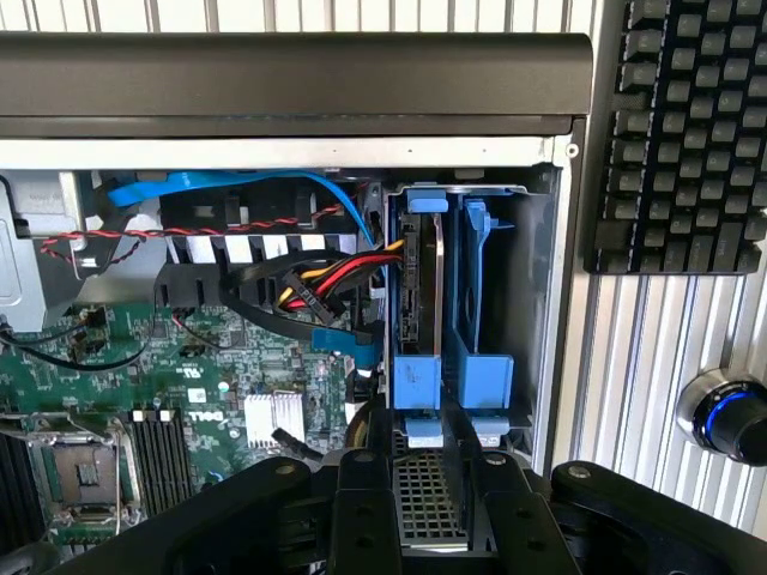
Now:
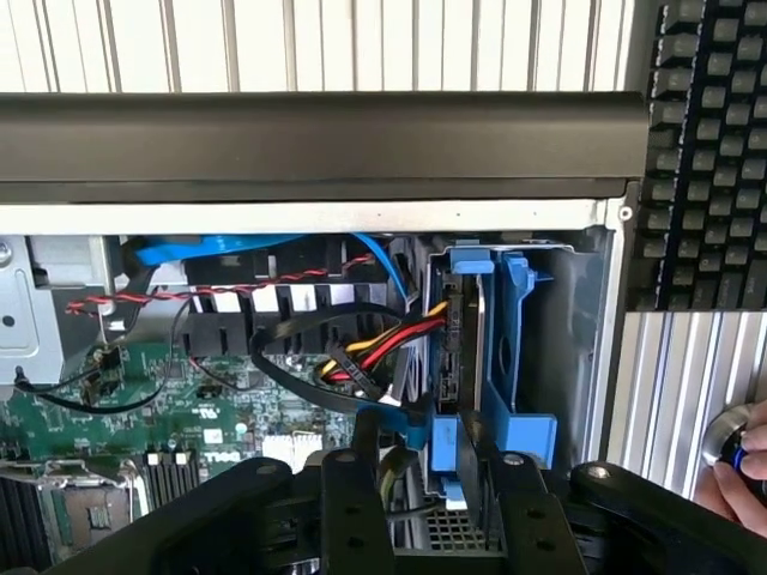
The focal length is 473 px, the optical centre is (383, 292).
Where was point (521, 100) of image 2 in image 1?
[473, 40]
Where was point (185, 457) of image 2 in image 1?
[169, 414]
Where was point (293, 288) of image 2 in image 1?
[265, 238]
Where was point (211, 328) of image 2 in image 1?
[188, 279]
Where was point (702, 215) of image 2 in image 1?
[673, 176]
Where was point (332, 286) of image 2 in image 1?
[303, 237]
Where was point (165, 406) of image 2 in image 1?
[150, 365]
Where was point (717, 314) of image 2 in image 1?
[692, 278]
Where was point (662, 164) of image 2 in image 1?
[633, 126]
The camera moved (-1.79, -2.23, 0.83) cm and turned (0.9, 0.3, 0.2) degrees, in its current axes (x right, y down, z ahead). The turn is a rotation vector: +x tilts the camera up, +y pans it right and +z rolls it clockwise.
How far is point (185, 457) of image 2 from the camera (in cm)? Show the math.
Same point in image 1: (169, 414)
Lens distortion: small
Without the rotation = (169, 414) rotated by (-0.9, -0.3, -0.2) degrees = (166, 423)
Parallax in y = 423 - 457 = -34 px
Pixels from centre = 423 - 292 = 131 px
Depth = (focal length * move down - pixels from centre * move ahead) / parallax = (473 * (-2.23) - 131 * 0.83) / (-34) = (-1054.79 - 108.73) / (-34) = -1163.52 / (-34) = 34.2 cm
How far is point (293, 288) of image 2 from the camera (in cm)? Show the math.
Same point in image 1: (265, 238)
Lens distortion: small
Without the rotation = (265, 238) rotated by (-0.9, -0.3, -0.2) degrees = (262, 246)
Parallax in y = 246 - 288 = -42 px
Pixels from centre = 246 - 292 = -46 px
Depth = (focal length * move down - pixels from centre * move ahead) / parallax = (473 * (-2.23) - (-46) * 0.83) / (-42) = (-1054.79 - (-38.18)) / (-42) = -1016.61 / (-42) = 24.2 cm
